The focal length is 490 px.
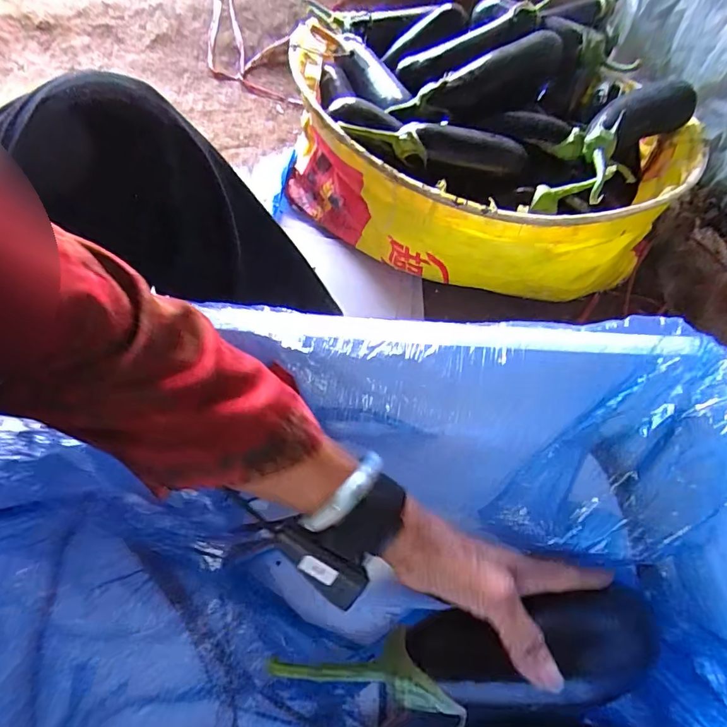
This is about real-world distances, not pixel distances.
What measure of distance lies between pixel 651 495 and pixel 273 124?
911 millimetres

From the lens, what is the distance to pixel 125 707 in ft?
1.252

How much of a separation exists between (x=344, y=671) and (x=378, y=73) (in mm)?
785

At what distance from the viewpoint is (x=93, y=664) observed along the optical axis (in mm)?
389

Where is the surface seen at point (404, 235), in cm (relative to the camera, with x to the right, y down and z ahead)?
(5.6, -17.5, 66.8)

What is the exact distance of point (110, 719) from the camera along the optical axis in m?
0.375

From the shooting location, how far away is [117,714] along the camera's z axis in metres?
0.378

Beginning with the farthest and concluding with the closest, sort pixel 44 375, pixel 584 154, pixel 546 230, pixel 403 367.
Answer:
pixel 584 154
pixel 546 230
pixel 403 367
pixel 44 375

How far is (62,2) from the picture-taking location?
40.29 inches

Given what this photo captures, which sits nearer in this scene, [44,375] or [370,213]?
[44,375]

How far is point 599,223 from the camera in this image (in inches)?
23.35

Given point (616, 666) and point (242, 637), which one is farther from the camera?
point (242, 637)

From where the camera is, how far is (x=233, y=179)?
16.62 inches

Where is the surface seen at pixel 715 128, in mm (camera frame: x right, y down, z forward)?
(581, -388, 809)

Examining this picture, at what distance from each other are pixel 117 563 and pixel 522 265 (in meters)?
0.570

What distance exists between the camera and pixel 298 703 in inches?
15.27

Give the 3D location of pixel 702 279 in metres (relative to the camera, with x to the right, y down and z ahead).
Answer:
(0.531, -0.132, 0.767)

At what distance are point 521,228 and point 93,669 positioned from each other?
610 mm

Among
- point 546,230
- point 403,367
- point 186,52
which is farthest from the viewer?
point 186,52

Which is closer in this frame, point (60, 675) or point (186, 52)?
point (60, 675)

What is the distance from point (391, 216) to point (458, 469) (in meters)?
0.403

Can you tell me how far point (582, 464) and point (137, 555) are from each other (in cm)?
37.2

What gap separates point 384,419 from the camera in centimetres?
34.6
